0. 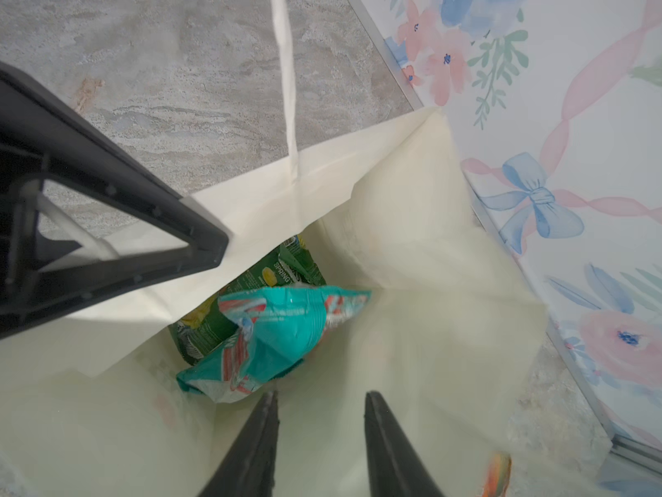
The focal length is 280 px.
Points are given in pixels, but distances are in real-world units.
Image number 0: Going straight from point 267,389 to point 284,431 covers 2.7 inches.
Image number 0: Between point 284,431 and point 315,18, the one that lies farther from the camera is point 315,18.
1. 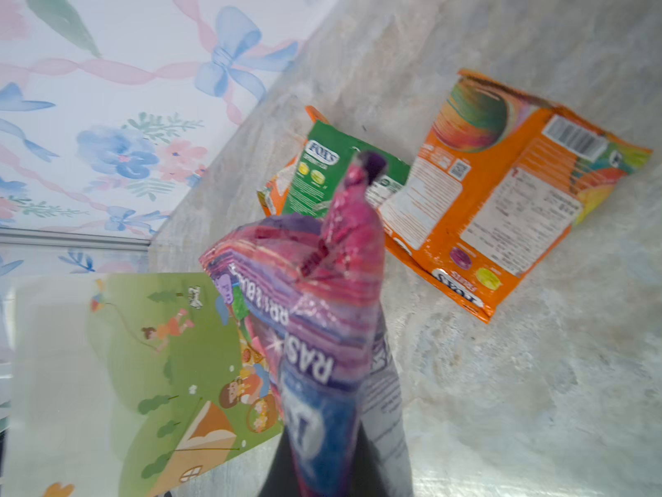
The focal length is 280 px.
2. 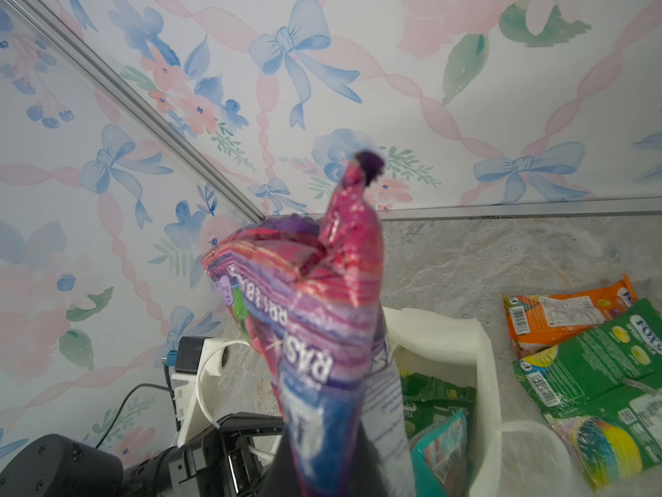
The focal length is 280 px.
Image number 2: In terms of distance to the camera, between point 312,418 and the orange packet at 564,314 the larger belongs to the orange packet at 564,314.
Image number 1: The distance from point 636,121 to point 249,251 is 10.1 inches.
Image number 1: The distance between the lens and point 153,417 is 10.0 inches.
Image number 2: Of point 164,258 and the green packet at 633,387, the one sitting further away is point 164,258.
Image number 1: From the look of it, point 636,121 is 7.4 inches from the camera.
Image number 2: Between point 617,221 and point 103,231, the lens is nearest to point 617,221.
